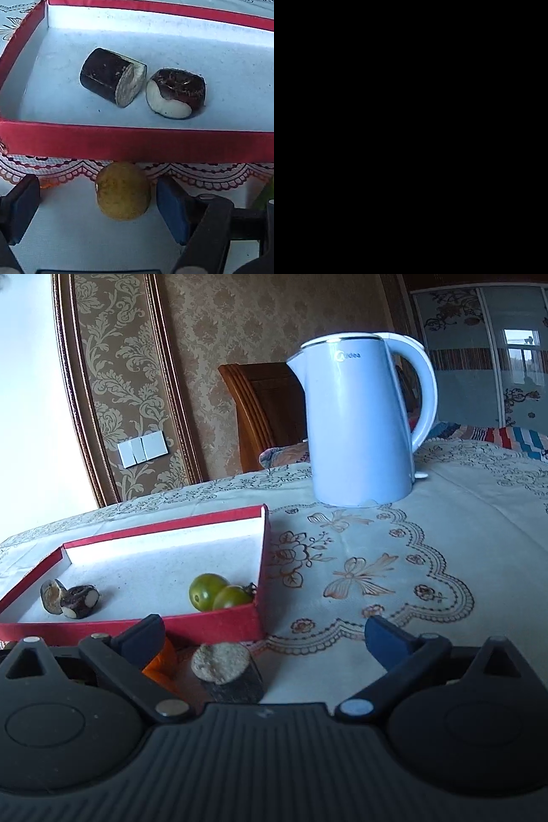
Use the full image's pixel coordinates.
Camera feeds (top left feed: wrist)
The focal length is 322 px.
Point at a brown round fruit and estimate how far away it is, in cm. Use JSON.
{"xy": [123, 190], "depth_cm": 14.9}
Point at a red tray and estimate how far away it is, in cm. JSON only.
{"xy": [187, 147], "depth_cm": 17.4}
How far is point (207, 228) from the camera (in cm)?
7.9
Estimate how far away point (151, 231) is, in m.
0.150
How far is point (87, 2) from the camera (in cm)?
31.5
